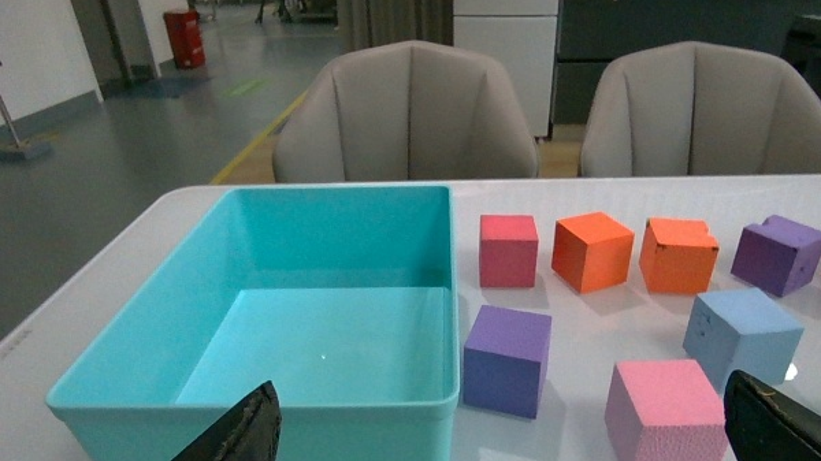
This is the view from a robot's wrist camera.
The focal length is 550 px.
Input: If the end effector wanted to touch the pink cube, how should it shift along each of its own axes?
[1] left 13.5 centimetres, then down 18.6 centimetres, then forward 16.7 centimetres
[2] left 13.5 centimetres, then up 18.6 centimetres, then forward 16.7 centimetres
[3] right 13.5 centimetres, then down 18.6 centimetres, then forward 16.7 centimetres
[4] right 13.5 centimetres, then up 18.6 centimetres, then forward 16.7 centimetres
Output: 3
